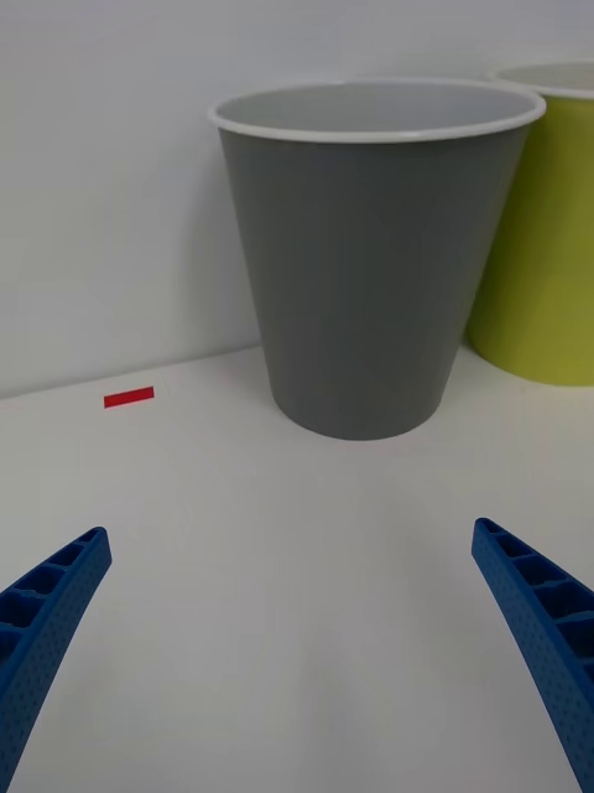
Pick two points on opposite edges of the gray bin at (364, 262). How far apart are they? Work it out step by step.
True size ≈ 27.7 cm
Opposite edges: (373, 81), (430, 416)
Size in pixels = sqrt((430 - 373)^2 + (416 - 81)^2) = 340 px
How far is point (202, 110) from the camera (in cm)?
37.4
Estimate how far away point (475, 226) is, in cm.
29.3
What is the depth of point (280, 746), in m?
0.234
